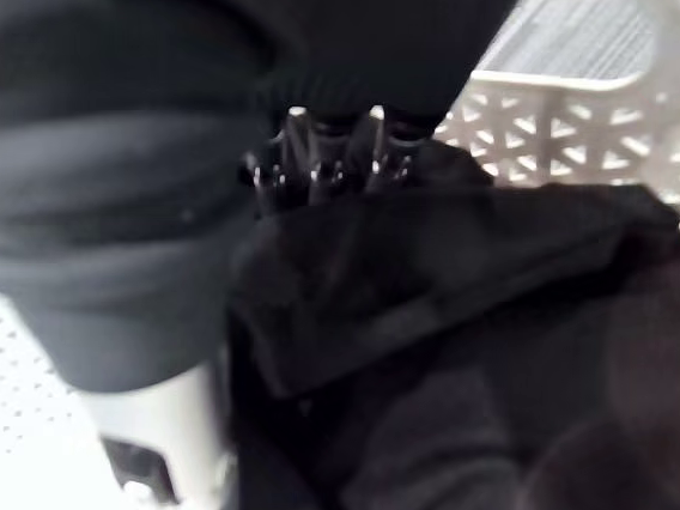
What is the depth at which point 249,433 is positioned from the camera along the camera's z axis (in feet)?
0.364

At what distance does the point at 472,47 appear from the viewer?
74 mm

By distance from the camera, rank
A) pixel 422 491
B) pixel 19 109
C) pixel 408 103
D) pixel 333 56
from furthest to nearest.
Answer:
pixel 422 491
pixel 408 103
pixel 333 56
pixel 19 109

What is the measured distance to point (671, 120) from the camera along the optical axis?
161mm

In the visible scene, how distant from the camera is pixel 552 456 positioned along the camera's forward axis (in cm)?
10.6

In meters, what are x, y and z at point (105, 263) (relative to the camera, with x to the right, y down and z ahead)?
(-0.035, 0.001, 0.053)

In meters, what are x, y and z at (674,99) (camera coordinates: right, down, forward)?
(0.141, -0.066, 0.159)

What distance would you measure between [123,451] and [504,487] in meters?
0.101

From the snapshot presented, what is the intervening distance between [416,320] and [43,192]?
96mm

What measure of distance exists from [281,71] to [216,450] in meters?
0.084

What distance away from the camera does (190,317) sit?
0.217 ft

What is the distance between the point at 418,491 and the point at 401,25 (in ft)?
0.395

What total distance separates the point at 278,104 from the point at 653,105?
17.1cm

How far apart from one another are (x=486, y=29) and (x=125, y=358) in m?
0.092

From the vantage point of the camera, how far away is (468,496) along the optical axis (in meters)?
0.107

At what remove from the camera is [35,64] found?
3.6 centimetres

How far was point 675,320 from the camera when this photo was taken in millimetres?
118

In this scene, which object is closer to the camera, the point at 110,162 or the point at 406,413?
the point at 110,162

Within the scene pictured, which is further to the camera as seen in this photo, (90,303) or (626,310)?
(626,310)

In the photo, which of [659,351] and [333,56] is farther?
[659,351]

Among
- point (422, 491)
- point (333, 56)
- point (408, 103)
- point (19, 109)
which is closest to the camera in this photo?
point (19, 109)

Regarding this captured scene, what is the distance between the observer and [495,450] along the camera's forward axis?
110 mm

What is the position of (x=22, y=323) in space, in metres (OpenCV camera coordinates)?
(-0.055, 0.012, 0.060)
